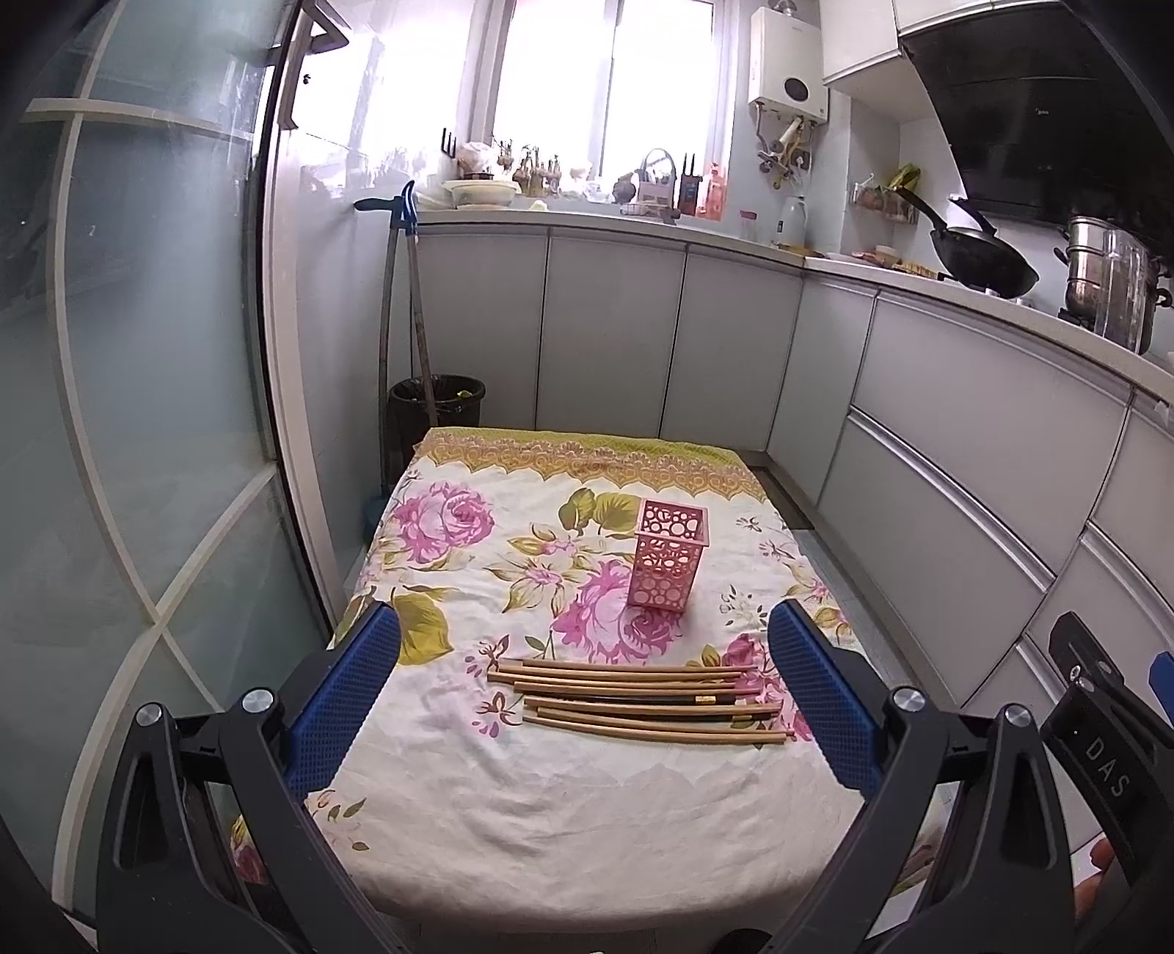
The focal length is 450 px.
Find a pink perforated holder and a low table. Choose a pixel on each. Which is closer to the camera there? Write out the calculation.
Pink perforated holder: at (666, 555), depth ≈ 50.3 cm
Low table: at (558, 823), depth ≈ 25.8 cm
Comparison: 25.8 < 50.3
Closer: low table
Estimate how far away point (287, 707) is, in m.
0.063
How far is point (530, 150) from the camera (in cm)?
167.2
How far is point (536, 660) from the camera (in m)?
0.428
